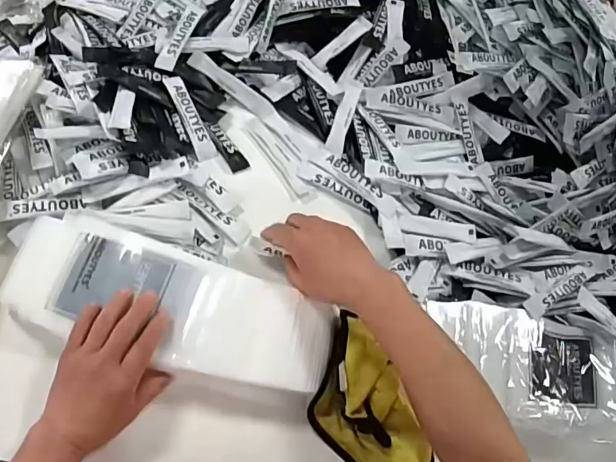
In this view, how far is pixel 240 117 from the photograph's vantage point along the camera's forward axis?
616 mm

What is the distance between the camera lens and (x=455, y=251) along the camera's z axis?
563mm

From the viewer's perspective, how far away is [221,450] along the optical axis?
0.42 meters

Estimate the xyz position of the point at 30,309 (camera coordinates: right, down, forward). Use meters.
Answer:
(-0.258, 0.068, 0.401)

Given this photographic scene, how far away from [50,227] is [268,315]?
23.5 cm

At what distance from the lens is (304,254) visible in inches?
18.21

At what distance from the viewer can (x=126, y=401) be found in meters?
0.38

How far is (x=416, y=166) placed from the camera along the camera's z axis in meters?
0.60

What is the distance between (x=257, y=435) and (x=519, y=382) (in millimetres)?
283

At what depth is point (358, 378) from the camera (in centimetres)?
45.3

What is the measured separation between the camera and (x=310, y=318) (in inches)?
18.42

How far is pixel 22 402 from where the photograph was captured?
379 millimetres

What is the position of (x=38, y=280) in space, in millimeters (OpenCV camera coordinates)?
(-254, 42, 414)

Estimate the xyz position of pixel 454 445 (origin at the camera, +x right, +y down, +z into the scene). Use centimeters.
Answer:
(12.6, 16.4, 35.8)
